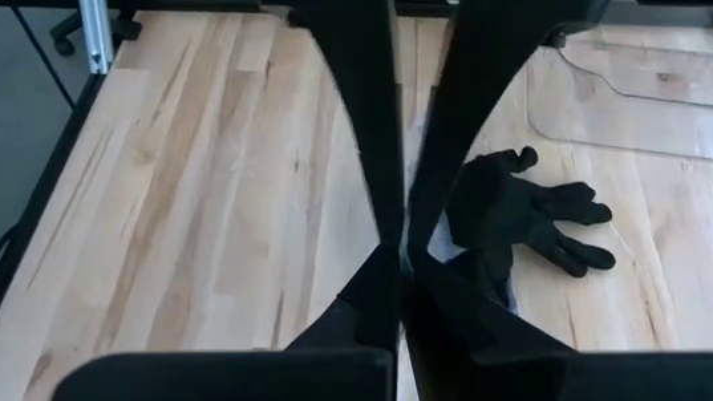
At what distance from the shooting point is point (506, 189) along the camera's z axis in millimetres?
360

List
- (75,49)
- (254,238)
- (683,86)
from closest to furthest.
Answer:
(254,238), (683,86), (75,49)

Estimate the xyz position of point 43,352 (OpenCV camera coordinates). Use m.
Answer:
(-0.264, 0.128, 0.364)

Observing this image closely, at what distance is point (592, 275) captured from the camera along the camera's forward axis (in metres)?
0.376

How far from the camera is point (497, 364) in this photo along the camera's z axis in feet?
0.164

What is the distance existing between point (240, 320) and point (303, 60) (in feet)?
0.984

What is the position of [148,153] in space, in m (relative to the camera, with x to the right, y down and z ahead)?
(-0.219, -0.050, 0.450)

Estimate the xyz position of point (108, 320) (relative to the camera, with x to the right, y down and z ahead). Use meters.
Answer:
(-0.215, 0.104, 0.374)

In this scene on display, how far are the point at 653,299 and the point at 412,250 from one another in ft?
1.197

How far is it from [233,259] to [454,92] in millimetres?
335

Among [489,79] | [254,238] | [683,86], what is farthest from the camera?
[683,86]

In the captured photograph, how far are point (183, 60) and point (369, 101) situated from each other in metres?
0.477

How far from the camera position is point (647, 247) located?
0.385 m

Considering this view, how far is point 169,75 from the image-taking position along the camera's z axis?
1.633 feet

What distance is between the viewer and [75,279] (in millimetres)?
392

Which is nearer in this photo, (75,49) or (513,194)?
(513,194)

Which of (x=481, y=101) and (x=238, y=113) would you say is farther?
(x=238, y=113)

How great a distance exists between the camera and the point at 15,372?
0.358 metres

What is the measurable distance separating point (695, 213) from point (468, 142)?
41.4cm

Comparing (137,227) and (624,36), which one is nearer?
(137,227)

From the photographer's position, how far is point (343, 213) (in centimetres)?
41.2

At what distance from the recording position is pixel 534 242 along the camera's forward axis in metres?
0.354

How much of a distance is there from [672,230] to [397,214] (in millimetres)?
394
